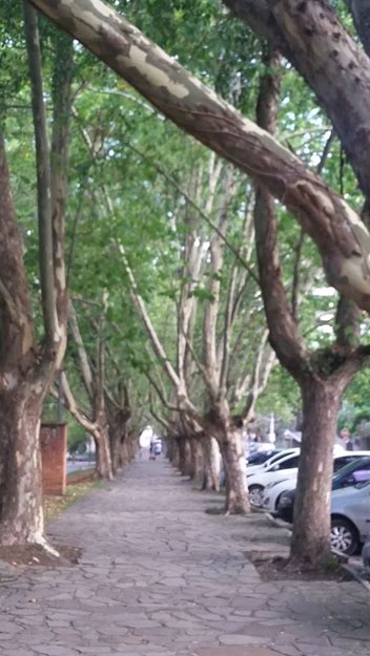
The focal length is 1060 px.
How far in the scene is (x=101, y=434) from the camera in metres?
36.1

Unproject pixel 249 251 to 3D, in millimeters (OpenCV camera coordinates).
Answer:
(1277, -1515, 20985)

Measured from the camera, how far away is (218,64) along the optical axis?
12506 mm

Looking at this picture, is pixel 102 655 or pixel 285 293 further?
pixel 285 293

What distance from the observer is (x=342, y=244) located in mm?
5465

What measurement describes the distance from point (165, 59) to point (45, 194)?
7.60 m

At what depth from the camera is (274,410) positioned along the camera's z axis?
59.2m

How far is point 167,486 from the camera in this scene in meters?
37.3

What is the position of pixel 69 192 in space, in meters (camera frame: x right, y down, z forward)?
(-2.05, -2.42, 18.92)

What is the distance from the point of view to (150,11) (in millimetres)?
12248

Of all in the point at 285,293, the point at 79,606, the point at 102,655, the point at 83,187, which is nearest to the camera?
the point at 102,655

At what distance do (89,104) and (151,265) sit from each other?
246 inches

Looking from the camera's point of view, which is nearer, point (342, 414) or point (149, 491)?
point (149, 491)

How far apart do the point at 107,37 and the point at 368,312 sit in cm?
202

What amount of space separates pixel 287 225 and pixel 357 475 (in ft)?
20.1

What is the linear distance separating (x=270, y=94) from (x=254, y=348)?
15.5 meters

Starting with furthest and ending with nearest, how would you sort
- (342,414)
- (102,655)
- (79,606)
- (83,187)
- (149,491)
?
1. (342,414)
2. (149,491)
3. (83,187)
4. (79,606)
5. (102,655)

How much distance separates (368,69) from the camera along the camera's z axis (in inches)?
236

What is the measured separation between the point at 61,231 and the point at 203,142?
8.81m

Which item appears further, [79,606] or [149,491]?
[149,491]

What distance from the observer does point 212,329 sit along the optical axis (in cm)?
2336

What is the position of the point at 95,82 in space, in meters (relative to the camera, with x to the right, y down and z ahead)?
(-1.32, -3.62, 15.57)

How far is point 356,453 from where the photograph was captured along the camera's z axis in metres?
24.4
